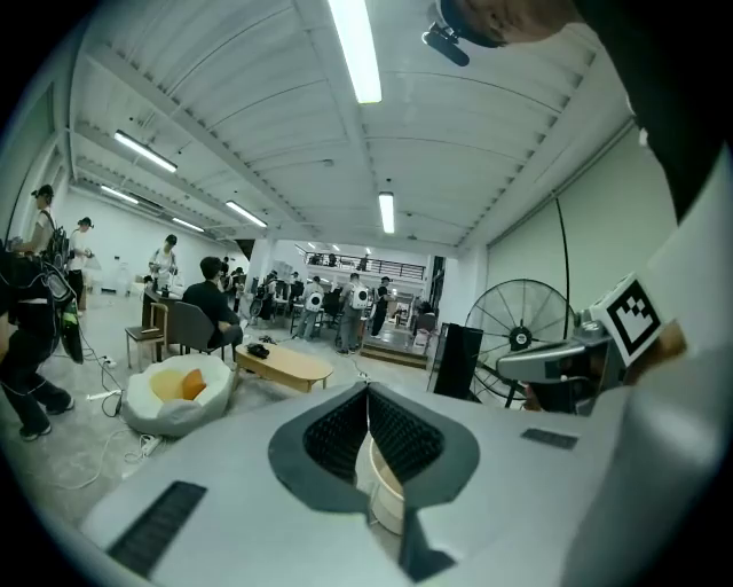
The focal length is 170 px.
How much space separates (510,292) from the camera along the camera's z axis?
88.6 cm

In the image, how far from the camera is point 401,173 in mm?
2200

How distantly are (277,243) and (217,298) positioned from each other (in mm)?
4022

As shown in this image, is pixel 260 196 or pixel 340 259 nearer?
pixel 260 196

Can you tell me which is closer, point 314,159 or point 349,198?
point 314,159

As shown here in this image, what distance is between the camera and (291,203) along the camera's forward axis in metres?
3.409

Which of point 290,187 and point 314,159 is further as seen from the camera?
point 290,187

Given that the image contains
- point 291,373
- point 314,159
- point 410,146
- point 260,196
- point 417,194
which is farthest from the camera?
point 260,196

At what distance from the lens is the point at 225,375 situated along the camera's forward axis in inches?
42.64

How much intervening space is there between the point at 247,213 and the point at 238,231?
164.1 centimetres

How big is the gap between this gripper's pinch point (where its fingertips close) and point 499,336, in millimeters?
1192

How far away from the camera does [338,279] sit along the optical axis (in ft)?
15.648

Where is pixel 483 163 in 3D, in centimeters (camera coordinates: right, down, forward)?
(146.5, -164.6, 158.9)

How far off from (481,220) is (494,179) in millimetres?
818

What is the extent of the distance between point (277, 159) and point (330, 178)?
2.957ft

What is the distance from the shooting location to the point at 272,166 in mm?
2280

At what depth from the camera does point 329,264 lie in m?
4.855

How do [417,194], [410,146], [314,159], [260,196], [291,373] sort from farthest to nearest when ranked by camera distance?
[260,196], [417,194], [314,159], [410,146], [291,373]

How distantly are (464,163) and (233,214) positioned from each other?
5.245 m

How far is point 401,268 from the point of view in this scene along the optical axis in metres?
4.468

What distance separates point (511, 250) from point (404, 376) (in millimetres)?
2328

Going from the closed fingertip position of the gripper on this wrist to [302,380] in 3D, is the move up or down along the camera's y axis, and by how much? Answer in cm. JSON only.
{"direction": "down", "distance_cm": 65.6}

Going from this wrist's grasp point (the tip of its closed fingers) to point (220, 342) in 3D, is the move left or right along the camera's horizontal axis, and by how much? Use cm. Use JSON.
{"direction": "left", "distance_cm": 144.2}

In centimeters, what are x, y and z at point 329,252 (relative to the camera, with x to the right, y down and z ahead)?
(-106.3, -123.7, 486.0)

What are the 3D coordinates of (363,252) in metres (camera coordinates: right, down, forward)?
(-0.067, -1.187, 4.713)

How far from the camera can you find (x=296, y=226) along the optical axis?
4.469m

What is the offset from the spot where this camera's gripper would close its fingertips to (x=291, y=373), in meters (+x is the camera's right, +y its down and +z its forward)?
(-0.652, 0.620, 1.246)
